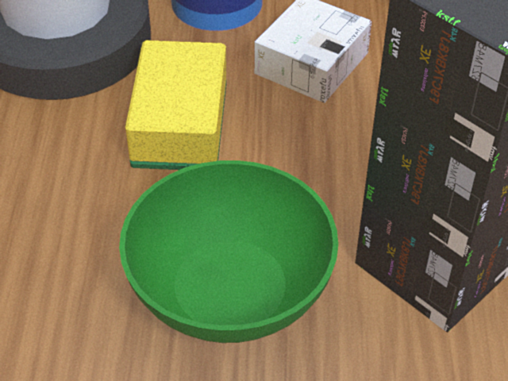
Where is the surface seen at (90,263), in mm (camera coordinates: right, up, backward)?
(-96, -43, -574)

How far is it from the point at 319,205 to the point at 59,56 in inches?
8.53

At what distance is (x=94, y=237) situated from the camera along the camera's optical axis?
58.7cm

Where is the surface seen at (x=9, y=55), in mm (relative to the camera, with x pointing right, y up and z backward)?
(-163, 90, -647)

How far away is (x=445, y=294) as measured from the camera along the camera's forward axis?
0.52 metres

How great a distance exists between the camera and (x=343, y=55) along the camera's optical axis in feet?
2.17

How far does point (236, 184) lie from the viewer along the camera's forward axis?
0.57 metres

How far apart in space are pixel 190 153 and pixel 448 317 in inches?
7.51

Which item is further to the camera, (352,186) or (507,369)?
(352,186)

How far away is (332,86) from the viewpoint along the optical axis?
668mm

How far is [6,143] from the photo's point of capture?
2.102 feet

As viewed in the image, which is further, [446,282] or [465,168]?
[446,282]

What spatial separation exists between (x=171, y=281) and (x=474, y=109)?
211mm

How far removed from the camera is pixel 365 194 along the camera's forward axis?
1.732ft

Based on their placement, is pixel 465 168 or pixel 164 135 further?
pixel 164 135

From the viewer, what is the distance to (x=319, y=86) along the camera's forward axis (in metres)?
0.66

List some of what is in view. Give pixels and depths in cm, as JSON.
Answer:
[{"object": "sponge", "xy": [177, 105], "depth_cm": 61.2}, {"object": "bowl", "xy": [228, 250], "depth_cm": 57.5}]

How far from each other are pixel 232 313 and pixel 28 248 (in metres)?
0.13
